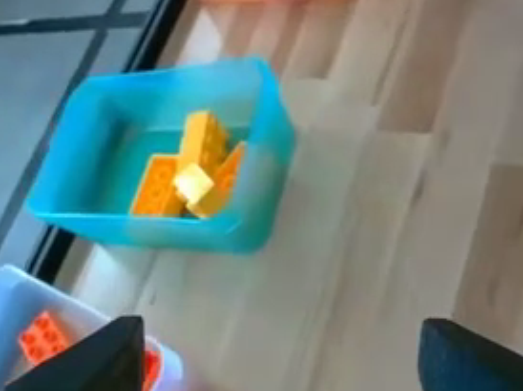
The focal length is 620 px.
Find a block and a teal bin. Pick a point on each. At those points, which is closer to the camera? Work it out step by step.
Block: at (44, 334), depth: about 46.9 cm
Teal bin: at (128, 109), depth: about 53.1 cm
Comparison: 46.9 < 53.1
Answer: block
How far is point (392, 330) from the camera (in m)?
0.36
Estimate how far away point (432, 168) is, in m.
0.40
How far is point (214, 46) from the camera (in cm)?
55.3
